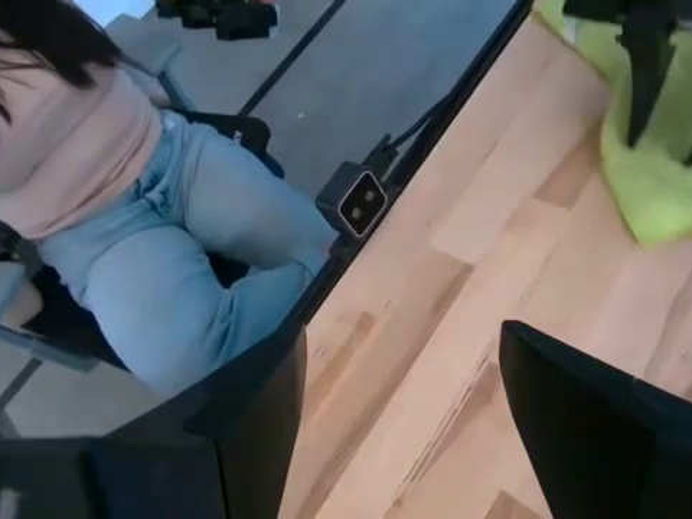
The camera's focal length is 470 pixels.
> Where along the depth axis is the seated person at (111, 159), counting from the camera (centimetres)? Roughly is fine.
69 cm
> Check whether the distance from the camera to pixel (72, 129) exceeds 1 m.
no
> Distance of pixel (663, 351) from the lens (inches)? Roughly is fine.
11 in
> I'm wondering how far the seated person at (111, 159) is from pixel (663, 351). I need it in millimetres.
703 mm
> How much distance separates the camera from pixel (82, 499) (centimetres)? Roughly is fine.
4 cm
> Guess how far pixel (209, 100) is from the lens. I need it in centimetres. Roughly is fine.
199 cm
